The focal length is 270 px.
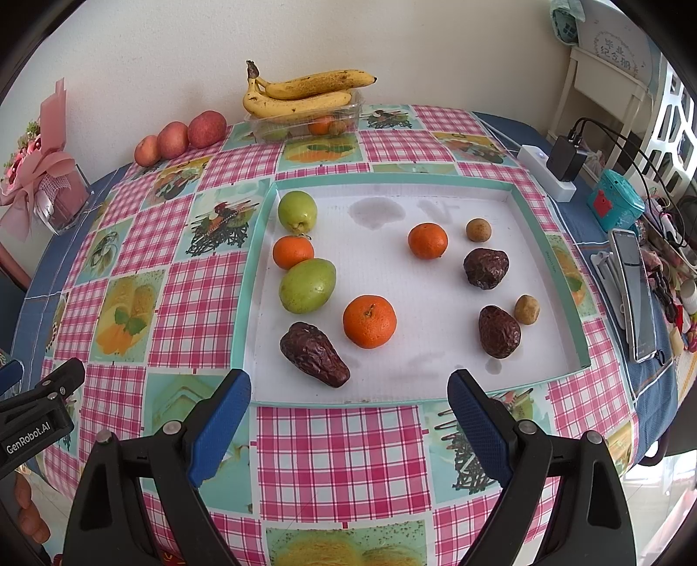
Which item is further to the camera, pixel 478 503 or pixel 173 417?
pixel 173 417

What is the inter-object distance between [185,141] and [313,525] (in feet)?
1.976

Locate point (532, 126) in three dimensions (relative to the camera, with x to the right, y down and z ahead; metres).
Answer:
(0.460, -0.429, 0.436)

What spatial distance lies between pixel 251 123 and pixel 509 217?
1.245 ft

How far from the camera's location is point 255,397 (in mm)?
187

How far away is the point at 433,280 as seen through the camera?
0.749 ft

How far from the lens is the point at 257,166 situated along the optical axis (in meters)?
0.325

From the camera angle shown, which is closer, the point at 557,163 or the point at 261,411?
the point at 261,411

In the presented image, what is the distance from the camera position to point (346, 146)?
338mm

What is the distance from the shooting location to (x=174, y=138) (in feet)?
1.178

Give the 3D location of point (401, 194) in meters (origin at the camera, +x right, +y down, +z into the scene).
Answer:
(0.061, -0.119, 0.283)

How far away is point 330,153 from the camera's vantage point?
12.91 inches

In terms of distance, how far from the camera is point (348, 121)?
0.342m

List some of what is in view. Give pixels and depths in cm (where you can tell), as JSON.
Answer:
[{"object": "larger green fruit", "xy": [307, 285], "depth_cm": 19.6}, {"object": "wrinkled dark fruit", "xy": [315, 354], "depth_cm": 17.5}, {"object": "green pear", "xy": [297, 211], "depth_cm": 23.4}, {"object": "clear plastic box", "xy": [305, 124]}, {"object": "small tangerine", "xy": [293, 251], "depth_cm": 21.5}, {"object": "big tangerine", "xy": [369, 321], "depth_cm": 18.0}]

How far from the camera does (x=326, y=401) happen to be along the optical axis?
185 millimetres

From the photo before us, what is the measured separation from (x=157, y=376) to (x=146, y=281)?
124 millimetres

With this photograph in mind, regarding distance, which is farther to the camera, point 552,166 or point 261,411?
point 552,166

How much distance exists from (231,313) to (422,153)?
31.3 cm
